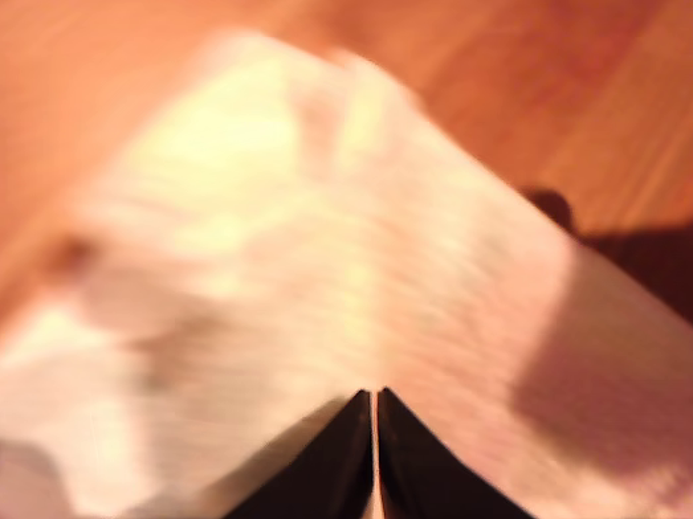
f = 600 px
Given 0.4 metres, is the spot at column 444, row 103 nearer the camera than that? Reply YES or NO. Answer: YES
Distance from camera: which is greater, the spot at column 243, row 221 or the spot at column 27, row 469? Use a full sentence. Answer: Seen from the camera, of the spot at column 243, row 221 and the spot at column 27, row 469 the further one is the spot at column 243, row 221.
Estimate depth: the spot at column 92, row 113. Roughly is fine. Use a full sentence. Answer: The scene depth at the spot at column 92, row 113 is 0.15 metres.
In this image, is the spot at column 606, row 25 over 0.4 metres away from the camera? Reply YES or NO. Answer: NO
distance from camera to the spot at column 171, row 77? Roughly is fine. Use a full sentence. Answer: By my estimate, the spot at column 171, row 77 is 0.15 metres from the camera.
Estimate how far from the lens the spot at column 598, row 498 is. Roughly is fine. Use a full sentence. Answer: The spot at column 598, row 498 is at a depth of 0.18 metres.
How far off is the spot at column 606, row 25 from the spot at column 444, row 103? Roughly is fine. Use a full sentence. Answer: Between the spot at column 444, row 103 and the spot at column 606, row 25, the distance is 0.08 metres.
